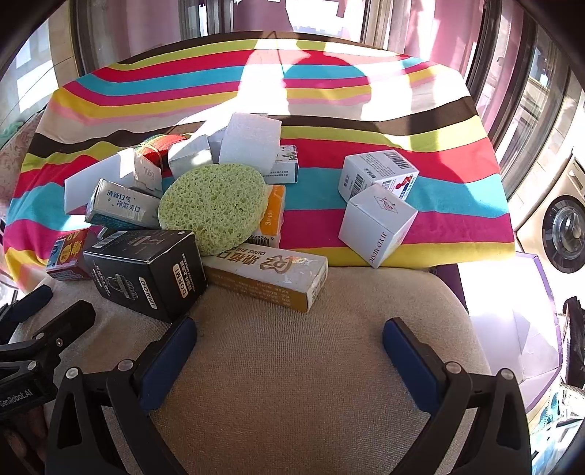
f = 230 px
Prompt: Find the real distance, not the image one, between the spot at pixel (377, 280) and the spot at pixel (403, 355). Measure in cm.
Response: 7.5 centimetres.

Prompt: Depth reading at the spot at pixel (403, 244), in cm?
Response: 18.5 centimetres.

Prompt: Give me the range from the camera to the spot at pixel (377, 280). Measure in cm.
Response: 15.2 centimetres.

